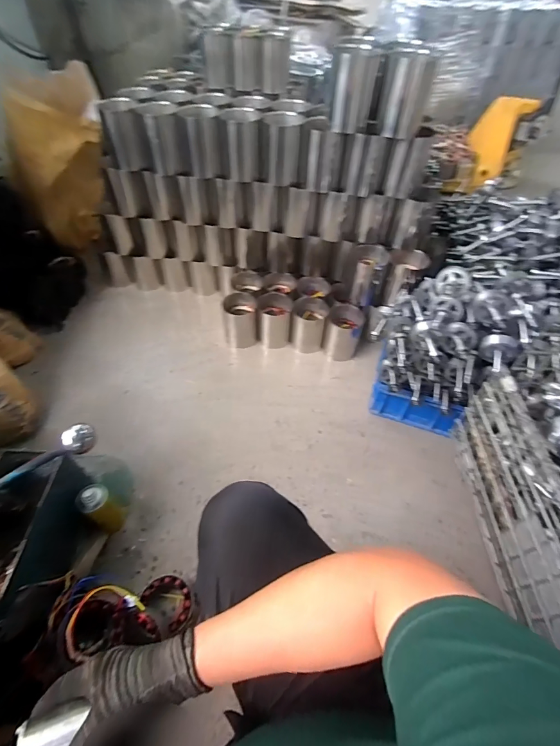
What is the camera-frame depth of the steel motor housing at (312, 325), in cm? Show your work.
Edges: (314, 297), (302, 353)
Actual size parallel to the image plane ≈ 20.4 cm
Apparent size = √((314 − 302)² + (353 − 297)²) = 57 px
Focal length ≈ 370 px
Distance = focal length × actual size / apparent size = 370 × 20.4 / 57 = 132.4 cm
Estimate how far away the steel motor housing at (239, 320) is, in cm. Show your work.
Edges: (239, 291), (239, 348)
Actual size parallel to the image plane ≈ 20.3 cm
Apparent size = 348 − 291 = 57 px
Distance = focal length × actual size / apparent size = 370 × 20.3 / 57 = 131.8 cm
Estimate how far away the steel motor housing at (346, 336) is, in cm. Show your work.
Edges: (350, 304), (334, 361)
Actual size parallel to the image plane ≈ 20.9 cm
Apparent size = √((350 − 334)² + (361 − 304)²) = 59 px
Distance = focal length × actual size / apparent size = 370 × 20.9 / 59 = 131.1 cm
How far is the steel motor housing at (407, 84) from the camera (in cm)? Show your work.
Edges: (414, 41), (399, 139)
Actual size parallel to the image plane ≈ 25.6 cm
Apparent size = √((414 − 399)² + (139 − 41)²) = 99 px
Distance = focal length × actual size / apparent size = 370 × 25.6 / 99 = 95.7 cm
